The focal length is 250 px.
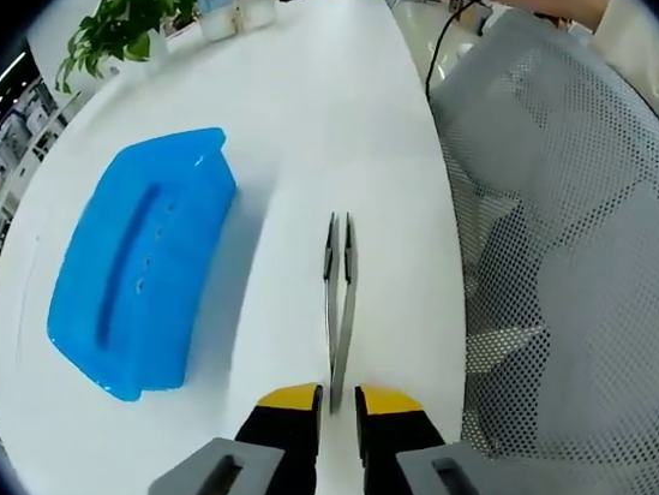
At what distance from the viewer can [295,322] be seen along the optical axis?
138mm

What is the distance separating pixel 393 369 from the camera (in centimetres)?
12.3

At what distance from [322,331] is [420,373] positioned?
6.0 centimetres

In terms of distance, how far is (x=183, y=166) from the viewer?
168 millimetres

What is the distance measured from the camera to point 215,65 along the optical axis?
0.327m

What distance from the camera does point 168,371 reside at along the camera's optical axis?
10.7 cm

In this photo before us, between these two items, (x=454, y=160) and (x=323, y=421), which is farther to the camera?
(x=454, y=160)

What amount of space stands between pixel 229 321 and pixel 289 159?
131mm

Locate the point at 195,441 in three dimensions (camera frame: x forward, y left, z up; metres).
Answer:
(0.104, 0.085, -0.117)

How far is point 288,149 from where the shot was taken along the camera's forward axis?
20.0 centimetres

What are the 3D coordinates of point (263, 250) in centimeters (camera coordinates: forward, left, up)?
(15.9, 4.3, -0.2)

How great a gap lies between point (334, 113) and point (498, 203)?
6.76 inches

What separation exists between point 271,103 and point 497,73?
234 millimetres

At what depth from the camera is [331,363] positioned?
12.6 cm

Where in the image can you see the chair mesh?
(568, 250)

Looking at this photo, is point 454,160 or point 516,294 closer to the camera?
point 516,294

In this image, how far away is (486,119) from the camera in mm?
181

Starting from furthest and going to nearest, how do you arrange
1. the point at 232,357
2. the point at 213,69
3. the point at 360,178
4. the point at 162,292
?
the point at 213,69, the point at 360,178, the point at 232,357, the point at 162,292
